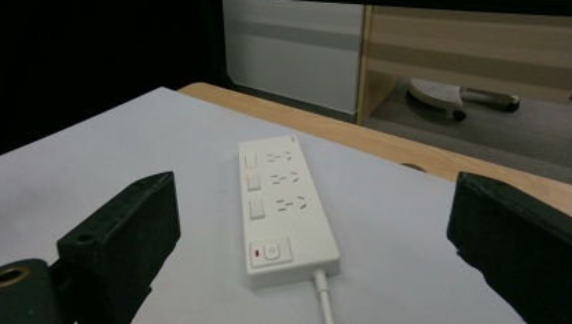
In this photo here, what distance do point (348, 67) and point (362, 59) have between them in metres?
0.09

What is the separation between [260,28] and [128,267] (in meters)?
1.82

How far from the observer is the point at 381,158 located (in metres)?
0.42

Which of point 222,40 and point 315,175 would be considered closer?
point 315,175

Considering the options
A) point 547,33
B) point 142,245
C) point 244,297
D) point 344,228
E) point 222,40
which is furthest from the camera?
point 222,40

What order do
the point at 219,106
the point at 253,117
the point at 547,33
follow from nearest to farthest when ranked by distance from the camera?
the point at 253,117, the point at 219,106, the point at 547,33

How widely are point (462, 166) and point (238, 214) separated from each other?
0.32 metres

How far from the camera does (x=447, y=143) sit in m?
1.51

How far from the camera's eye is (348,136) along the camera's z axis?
0.51 m

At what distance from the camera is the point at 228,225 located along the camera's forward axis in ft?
1.10

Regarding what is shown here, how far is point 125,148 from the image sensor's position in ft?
1.57

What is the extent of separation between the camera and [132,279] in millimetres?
68

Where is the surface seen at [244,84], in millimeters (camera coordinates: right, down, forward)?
(-282, -525, 2018)

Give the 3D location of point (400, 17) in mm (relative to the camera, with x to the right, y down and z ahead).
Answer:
(489, -618, 1267)

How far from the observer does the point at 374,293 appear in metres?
0.26

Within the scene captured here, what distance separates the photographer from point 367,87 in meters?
1.57

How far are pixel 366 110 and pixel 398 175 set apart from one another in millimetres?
1362

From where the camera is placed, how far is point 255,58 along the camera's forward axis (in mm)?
1847

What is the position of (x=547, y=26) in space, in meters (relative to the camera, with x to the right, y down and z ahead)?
(0.896, -0.464, 1.020)

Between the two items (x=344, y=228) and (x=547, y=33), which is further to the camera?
(x=547, y=33)

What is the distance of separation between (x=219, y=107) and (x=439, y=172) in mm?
394

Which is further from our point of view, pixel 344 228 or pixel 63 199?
pixel 63 199

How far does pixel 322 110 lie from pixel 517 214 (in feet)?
5.63
